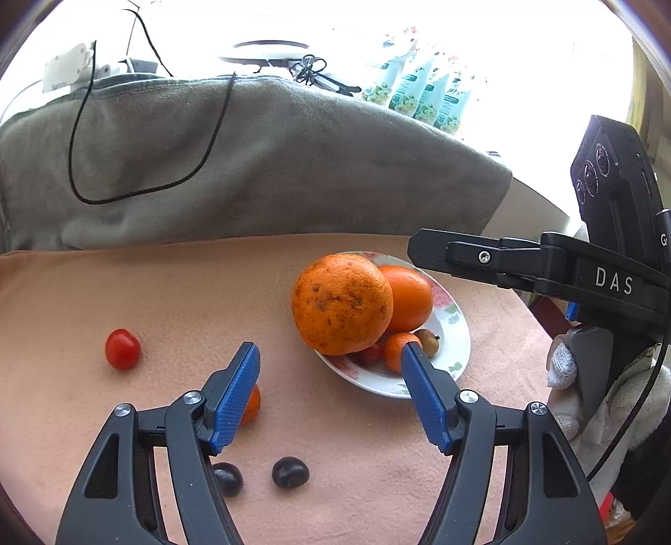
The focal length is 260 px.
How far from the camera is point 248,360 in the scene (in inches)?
3.93

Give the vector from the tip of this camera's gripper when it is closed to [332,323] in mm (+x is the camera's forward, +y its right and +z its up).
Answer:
(30, 1, 7)

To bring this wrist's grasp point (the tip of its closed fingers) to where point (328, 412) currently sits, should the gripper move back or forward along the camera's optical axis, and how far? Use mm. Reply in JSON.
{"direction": "forward", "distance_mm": 48}

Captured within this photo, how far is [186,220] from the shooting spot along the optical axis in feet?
0.75

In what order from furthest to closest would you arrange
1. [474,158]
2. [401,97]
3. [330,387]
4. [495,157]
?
[401,97]
[495,157]
[474,158]
[330,387]

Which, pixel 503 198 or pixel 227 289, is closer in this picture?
pixel 227 289

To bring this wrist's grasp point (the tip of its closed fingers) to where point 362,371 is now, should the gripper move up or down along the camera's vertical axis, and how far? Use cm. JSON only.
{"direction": "down", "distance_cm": 3.9}

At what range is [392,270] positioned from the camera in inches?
8.84

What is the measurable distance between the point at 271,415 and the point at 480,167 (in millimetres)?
439

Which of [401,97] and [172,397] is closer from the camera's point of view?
[172,397]

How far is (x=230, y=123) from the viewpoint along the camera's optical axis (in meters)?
0.20

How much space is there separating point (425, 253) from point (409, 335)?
0.390 ft

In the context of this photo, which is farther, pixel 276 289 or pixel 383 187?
pixel 383 187

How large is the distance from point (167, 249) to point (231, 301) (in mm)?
108

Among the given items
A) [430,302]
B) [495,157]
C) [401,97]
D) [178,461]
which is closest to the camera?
[178,461]

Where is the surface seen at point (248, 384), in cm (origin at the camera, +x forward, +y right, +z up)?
(9.6, -3.4, -4.3)

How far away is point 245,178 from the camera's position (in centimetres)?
22.6

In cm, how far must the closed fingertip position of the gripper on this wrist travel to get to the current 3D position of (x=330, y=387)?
8.4

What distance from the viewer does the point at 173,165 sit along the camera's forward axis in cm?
19.7

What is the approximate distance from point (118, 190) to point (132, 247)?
75mm

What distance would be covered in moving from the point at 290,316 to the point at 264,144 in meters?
0.17

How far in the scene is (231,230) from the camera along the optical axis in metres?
0.27

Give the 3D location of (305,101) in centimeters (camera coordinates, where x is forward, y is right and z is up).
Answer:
(20.7, -2.5, 17.2)

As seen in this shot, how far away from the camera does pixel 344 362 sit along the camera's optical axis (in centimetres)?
19.5

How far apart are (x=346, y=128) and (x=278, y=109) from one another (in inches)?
2.87

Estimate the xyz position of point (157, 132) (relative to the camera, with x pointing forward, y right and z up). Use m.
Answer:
(0.167, -0.157, 0.133)

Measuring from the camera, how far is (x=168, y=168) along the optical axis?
0.643ft
